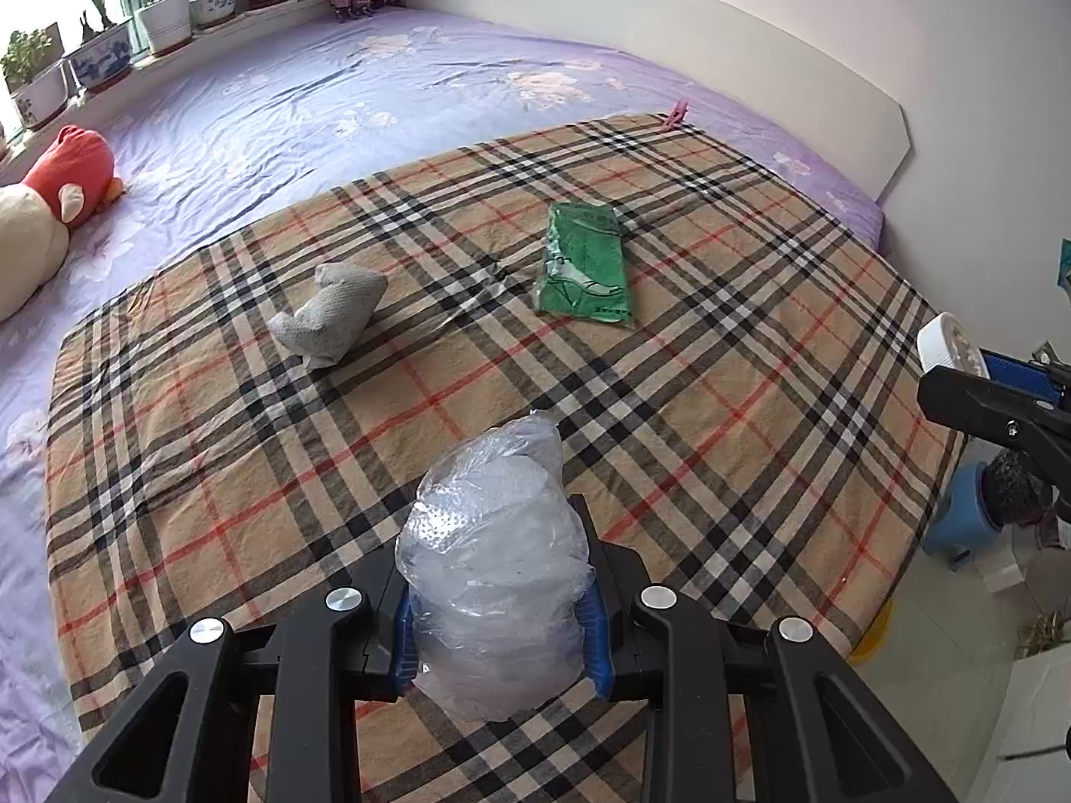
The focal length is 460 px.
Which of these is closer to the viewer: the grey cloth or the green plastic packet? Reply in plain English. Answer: Closer: the grey cloth
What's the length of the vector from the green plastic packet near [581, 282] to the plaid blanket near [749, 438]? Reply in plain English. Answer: That's roughly 10.8 cm.
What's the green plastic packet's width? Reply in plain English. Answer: About 4.1 cm across.
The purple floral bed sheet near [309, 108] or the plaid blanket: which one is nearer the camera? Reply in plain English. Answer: The plaid blanket is closest.
